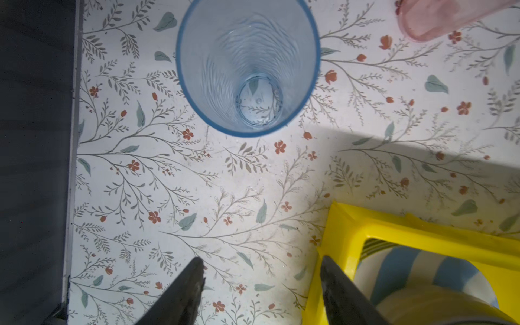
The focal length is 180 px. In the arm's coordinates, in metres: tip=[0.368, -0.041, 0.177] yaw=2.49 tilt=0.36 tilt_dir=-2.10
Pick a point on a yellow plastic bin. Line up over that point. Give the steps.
Yellow plastic bin: pixel (354, 224)
Going straight down, the gripper lands at: (263, 188)
Error right in the image ≈ 0.084 m
Error up in the image ≈ -0.009 m
Image right, in the arm's axes = (cos(yaw), sin(yaw)) = (cos(2.49), sin(2.49)) = (-0.795, 0.606)
Image up, in the arm's axes = (-sin(yaw), cos(yaw)) = (-0.606, -0.795)
Move = error right · image right + error up · image up = 0.084 · (-0.795, 0.606) + (-0.009) · (-0.606, -0.795) = (-0.061, 0.058) m
Target = tip + move = (0.368, -0.041) + (-0.061, 0.058) = (0.307, 0.017) m
Length of the move = √((-0.061)² + 0.058²) = 0.084 m
Lined up before moving (within 0.02 m)? 0.084 ≥ 0.02, so no
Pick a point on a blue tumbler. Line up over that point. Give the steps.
Blue tumbler: pixel (255, 89)
Going straight down, the gripper lands at: (263, 188)
Error right in the image ≈ -0.010 m
Error up in the image ≈ 0.124 m
Image right, in the arm's axes = (cos(yaw), sin(yaw)) = (cos(2.49), sin(2.49)) = (-0.795, 0.606)
Image up, in the arm's axes = (-sin(yaw), cos(yaw)) = (-0.606, -0.795)
Move = error right · image right + error up · image up = -0.010 · (-0.795, 0.606) + 0.124 · (-0.606, -0.795) = (-0.067, -0.105) m
Target = tip + move = (0.368, -0.041) + (-0.067, -0.105) = (0.301, -0.146) m
Length of the move = √((-0.067)² + (-0.105)²) = 0.125 m
Lined up before moving (within 0.02 m)? 0.125 ≥ 0.02, so no
